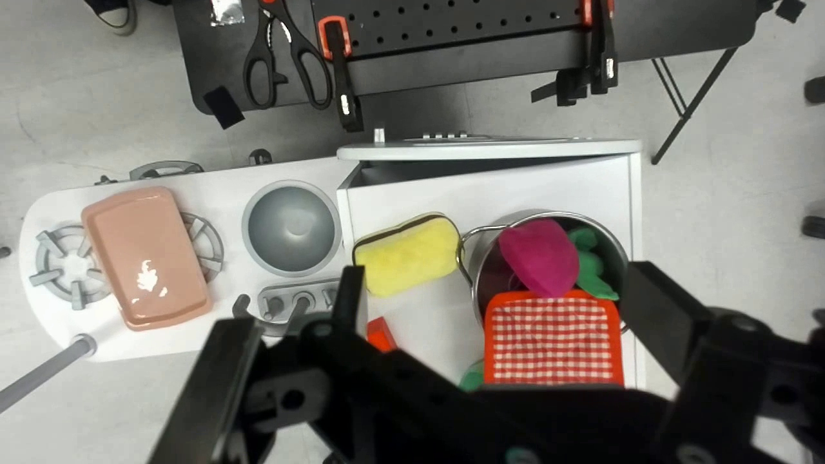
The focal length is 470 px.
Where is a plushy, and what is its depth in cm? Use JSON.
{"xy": [541, 258], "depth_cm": 33.0}
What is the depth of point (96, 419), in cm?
134.6
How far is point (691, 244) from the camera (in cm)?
124.7
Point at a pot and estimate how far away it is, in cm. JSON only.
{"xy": [609, 241], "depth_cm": 35.3}
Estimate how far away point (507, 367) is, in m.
0.357
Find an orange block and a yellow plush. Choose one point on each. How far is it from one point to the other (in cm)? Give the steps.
Orange block: at (380, 334), depth ≈ 39.8 cm
Yellow plush: at (407, 253), depth ≈ 35.8 cm
Gap in the image plane ≈ 7.4 cm
Depth gap = 39.8 − 35.8 = 4.0 cm
Distance = √(gap in the image plane² + depth gap²) = √(7.4² + 4.0²) = 8.4 cm
